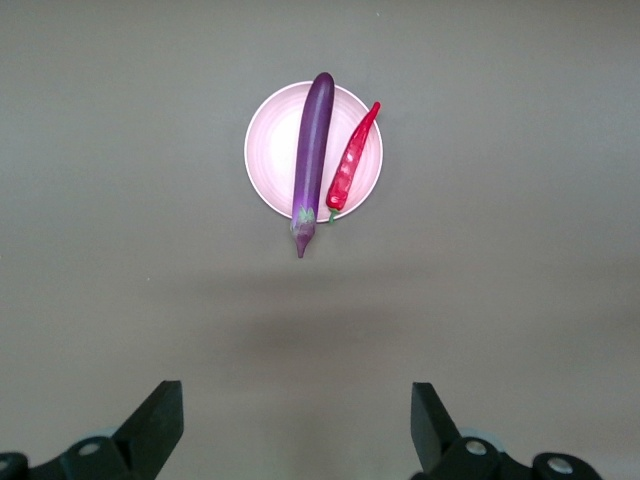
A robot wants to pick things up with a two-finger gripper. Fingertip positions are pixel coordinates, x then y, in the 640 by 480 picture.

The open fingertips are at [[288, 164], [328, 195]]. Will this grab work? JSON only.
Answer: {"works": true}

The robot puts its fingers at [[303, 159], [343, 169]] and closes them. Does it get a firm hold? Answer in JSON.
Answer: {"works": false, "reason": "finger_hits_object"}

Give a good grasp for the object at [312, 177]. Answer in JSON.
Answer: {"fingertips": [[289, 166], [329, 172]]}

